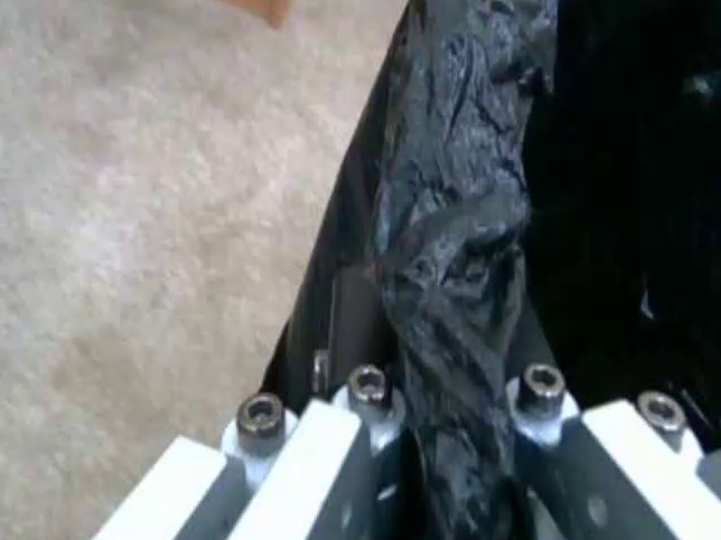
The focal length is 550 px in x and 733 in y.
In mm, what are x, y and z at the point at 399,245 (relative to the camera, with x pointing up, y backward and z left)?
(3, -100, -7)

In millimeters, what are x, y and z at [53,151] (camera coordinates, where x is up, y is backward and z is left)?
(86, -528, 295)

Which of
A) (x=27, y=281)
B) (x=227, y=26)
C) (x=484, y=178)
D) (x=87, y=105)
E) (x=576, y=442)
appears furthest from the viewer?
(x=227, y=26)

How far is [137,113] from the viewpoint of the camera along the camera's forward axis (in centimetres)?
59.3

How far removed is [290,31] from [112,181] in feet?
1.140

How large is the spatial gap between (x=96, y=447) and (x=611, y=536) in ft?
1.310

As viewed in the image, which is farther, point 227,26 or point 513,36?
point 227,26

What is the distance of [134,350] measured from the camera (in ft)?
1.468

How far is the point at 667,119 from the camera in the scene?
0.193m

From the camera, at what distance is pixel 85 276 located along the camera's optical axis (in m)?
0.468

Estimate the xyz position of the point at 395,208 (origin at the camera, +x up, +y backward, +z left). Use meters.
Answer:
(0.009, -0.104, -0.007)

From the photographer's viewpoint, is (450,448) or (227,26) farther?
(227,26)

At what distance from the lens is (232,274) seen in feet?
1.712

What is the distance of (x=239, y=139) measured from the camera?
2.053 ft

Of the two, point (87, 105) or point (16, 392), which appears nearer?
point (16, 392)

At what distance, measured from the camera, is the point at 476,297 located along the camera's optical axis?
0.317ft

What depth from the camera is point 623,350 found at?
0.760 feet

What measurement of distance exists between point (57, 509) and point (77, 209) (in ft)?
0.710

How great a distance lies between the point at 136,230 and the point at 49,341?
113 millimetres

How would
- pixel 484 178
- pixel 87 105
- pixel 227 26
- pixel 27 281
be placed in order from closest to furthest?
pixel 484 178, pixel 27 281, pixel 87 105, pixel 227 26

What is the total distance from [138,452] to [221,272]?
153mm

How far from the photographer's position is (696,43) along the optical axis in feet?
0.583
